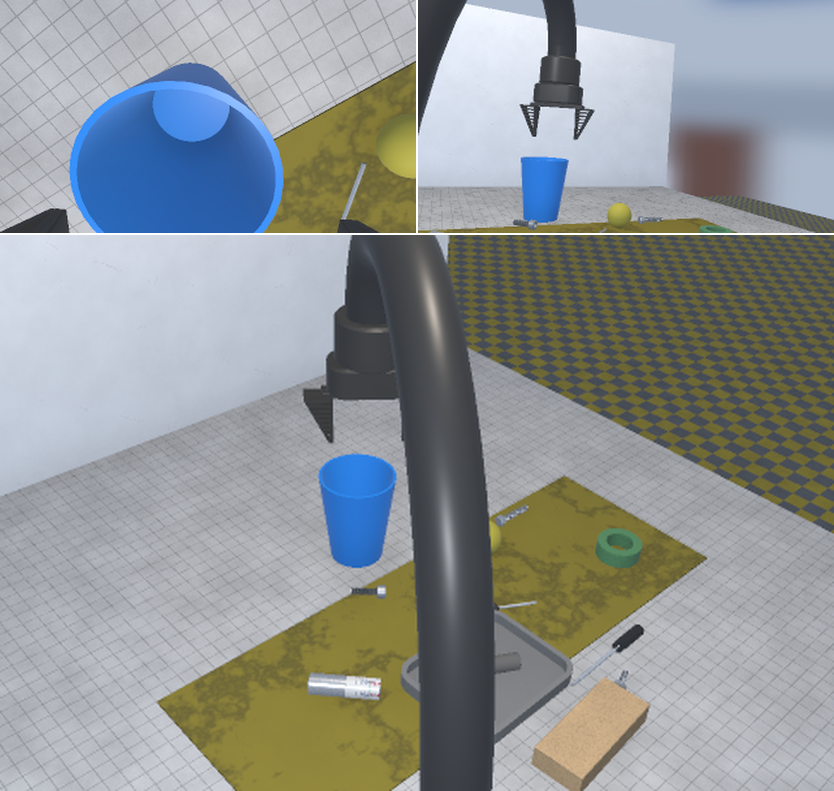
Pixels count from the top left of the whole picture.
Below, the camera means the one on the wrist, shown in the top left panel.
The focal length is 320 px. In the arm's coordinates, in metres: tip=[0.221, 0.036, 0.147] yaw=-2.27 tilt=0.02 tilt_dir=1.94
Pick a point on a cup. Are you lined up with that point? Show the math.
Cup: at (177, 169)
Spot straight below the gripper: (208, 92)
Offset right in the image ≈ -0.018 m
Offset up in the image ≈ -0.042 m
Image right, in the arm's axes = (cos(yaw), sin(yaw)) = (cos(-2.27), sin(-2.27)) = (-0.644, -0.765)
Image up, in the arm's axes = (-sin(yaw), cos(yaw)) = (0.765, -0.644)
Move = offset right × image right + offset up × image up = -0.018 × (-0.644, -0.765) + (-0.042) × (0.765, -0.644) = (-0.021, 0.041) m
Target = tip + move = (0.221, 0.036) + (-0.021, 0.041) = (0.200, 0.077) m
Distance to move = √((-0.021)² + 0.041²) = 0.046 m
Lined up (within 0.02 m)? 0.046 ≥ 0.02, so no
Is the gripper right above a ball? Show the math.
Ball: at (414, 146)
Spot straight below the gripper: (208, 92)
Offset right in the image ≈ 0.126 m
Offset up in the image ≈ -0.019 m
Image right, in the arm's axes = (cos(yaw), sin(yaw)) = (cos(-2.27), sin(-2.27)) = (-0.644, -0.765)
Image up, in the arm's axes = (-sin(yaw), cos(yaw)) = (0.765, -0.644)
Move = offset right × image right + offset up × image up = 0.126 × (-0.644, -0.765) + (-0.019) × (0.765, -0.644) = (-0.096, -0.084) m
Target = tip + move = (0.221, 0.036) + (-0.096, -0.084) = (0.125, -0.048) m
Distance to move = √((-0.096)² + (-0.084)²) = 0.128 m
Lined up (within 0.02 m)? 0.128 ≥ 0.02, so no
